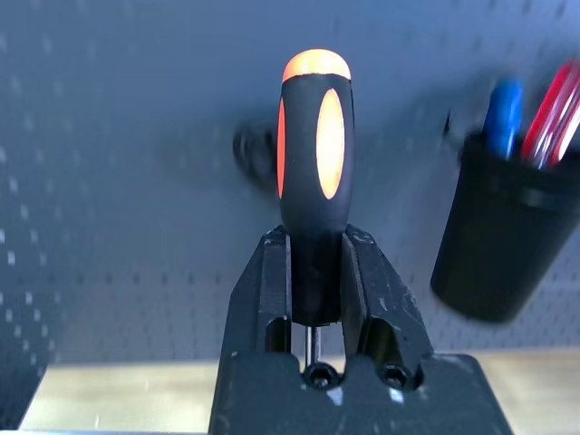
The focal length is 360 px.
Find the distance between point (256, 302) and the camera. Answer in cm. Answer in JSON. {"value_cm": 8.8}
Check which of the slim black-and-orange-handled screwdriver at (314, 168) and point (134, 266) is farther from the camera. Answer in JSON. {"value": "point (134, 266)"}
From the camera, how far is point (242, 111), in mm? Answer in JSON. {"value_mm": 248}
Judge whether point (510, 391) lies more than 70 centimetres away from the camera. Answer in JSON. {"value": false}
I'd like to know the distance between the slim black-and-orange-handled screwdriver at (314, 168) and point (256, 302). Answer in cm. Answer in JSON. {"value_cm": 4.6}
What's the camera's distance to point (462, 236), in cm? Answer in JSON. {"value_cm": 23.1}
